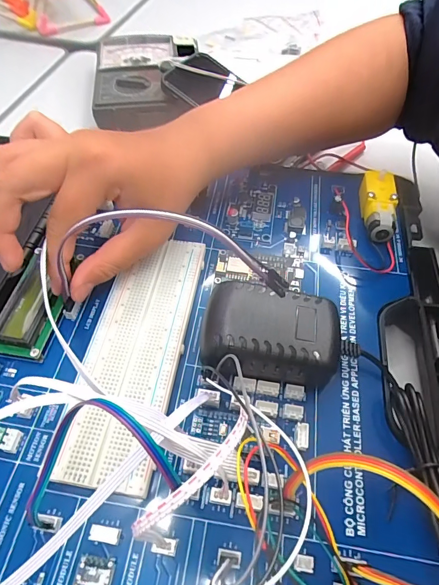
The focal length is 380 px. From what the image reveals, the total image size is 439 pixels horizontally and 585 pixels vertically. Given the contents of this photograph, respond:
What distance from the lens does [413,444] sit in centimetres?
20.5

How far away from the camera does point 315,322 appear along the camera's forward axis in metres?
0.213

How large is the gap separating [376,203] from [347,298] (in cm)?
8.1

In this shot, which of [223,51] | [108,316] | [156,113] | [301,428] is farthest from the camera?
[223,51]

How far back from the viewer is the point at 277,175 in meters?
0.329

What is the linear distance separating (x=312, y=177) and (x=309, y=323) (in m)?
0.166

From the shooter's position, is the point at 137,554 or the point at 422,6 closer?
the point at 137,554

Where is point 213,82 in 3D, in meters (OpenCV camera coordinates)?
(-0.006, -0.223, 0.401)

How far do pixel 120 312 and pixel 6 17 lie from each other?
52.8cm

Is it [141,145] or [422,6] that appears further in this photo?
[422,6]

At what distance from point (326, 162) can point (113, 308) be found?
0.266 metres

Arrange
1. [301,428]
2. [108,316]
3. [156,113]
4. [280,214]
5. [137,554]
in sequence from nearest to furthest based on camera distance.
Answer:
1. [137,554]
2. [301,428]
3. [108,316]
4. [280,214]
5. [156,113]

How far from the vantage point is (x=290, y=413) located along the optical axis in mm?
214

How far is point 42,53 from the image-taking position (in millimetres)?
542

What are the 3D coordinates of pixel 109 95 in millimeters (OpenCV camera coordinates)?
(-116, -209, 401)

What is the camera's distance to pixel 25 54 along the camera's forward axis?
21.61 inches

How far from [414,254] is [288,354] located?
14.9cm

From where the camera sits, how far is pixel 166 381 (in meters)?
0.219

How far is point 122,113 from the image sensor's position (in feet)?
1.317

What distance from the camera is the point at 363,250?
11.05 inches

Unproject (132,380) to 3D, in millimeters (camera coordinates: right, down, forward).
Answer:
(-50, 50, 216)

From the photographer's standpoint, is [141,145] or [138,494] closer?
[138,494]

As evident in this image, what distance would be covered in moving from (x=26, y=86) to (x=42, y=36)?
0.091 meters
